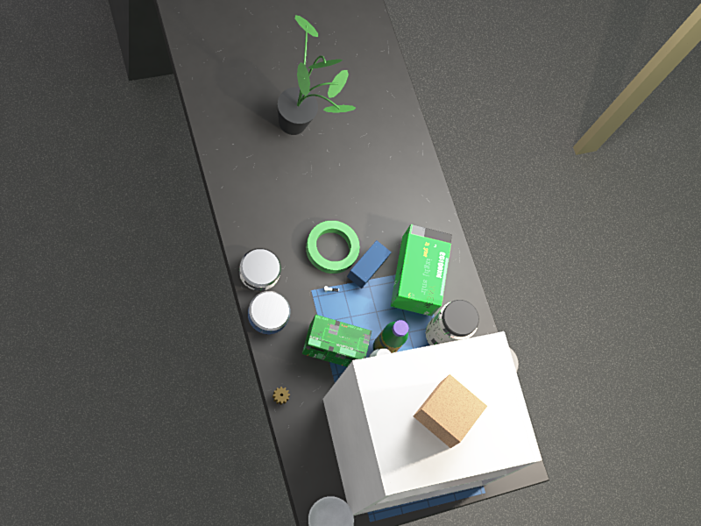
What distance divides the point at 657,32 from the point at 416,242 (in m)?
2.02

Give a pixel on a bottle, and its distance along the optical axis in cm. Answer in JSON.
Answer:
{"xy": [392, 337], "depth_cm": 203.4}

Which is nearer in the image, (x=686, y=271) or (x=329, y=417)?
(x=329, y=417)

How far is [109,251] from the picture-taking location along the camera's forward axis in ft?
9.99

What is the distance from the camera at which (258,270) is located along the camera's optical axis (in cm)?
211.4

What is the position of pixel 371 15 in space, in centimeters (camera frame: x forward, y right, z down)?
(242.8, 4.9, -58.6)

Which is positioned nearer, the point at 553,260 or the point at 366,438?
the point at 366,438

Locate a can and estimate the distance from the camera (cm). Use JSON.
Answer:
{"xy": [269, 312], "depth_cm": 208.8}

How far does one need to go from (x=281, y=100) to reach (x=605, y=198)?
1.60m

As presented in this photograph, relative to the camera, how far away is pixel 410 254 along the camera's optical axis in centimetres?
215.1

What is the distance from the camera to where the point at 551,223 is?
337.9cm

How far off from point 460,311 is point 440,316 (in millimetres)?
42

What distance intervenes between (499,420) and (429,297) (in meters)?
0.38

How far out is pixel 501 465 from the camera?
1.79 meters

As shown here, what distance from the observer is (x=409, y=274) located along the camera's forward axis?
7.003ft

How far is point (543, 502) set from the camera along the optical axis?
3046 millimetres

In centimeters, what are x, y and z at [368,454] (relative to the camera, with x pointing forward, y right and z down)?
(180.3, 3.2, 33.6)

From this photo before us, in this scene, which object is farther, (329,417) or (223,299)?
(223,299)

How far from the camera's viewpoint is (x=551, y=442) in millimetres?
3116
